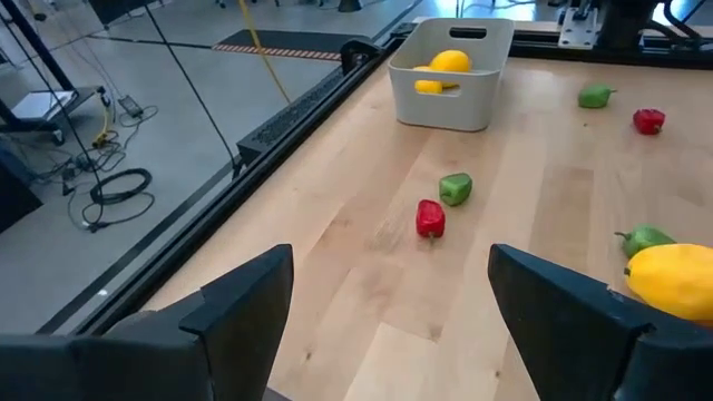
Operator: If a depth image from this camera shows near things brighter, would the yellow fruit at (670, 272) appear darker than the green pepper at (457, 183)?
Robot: no
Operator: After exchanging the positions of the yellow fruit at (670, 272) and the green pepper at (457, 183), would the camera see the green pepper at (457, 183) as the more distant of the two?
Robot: no
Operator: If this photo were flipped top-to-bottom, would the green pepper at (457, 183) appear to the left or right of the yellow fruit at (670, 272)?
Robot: left
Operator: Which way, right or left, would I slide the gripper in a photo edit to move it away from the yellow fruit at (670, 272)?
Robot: left
